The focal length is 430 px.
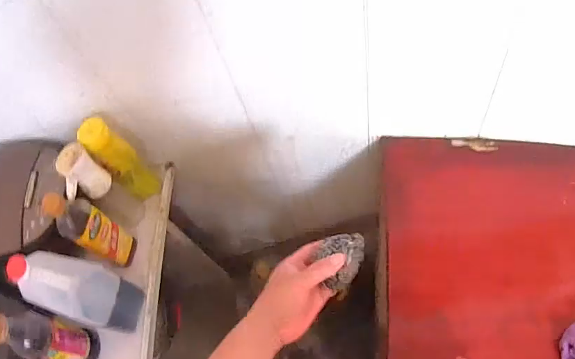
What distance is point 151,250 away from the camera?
78.1 centimetres

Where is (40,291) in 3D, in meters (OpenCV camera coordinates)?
(-0.374, 0.151, 0.553)

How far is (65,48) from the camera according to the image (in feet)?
1.819

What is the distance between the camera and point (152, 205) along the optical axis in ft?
2.676

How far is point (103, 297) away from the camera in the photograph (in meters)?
0.610

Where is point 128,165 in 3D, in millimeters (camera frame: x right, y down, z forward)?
(-285, -35, 743)

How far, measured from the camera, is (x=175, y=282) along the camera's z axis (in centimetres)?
106.8

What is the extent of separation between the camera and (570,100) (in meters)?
0.596

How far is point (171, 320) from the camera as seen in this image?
1.101m

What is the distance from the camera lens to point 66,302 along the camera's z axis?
541mm

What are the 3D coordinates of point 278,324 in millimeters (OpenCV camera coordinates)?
(-9, 143, 405)

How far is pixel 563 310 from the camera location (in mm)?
555
